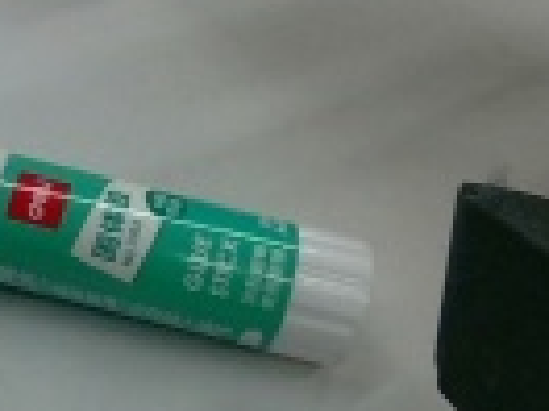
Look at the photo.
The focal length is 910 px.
Along the camera's viewing axis, the spot at x=247, y=26 is 10.4 inches out.
When the glue stick @ x=118, y=242 and the spot at x=259, y=76 are compared by distance to the camera, the closer is the glue stick @ x=118, y=242.
Looking through the camera, the spot at x=218, y=188 is about 8.4 inches away.
The estimated depth of the spot at x=10, y=188 from the camera is 6.4 inches.
Looking through the camera, the spot at x=201, y=22 is about 10.2 inches away.
The distance from the glue stick @ x=118, y=242 to the spot at x=201, y=22 is 4.4 inches.
The estimated depth of the spot at x=193, y=284 from the camera is 6.6 inches.
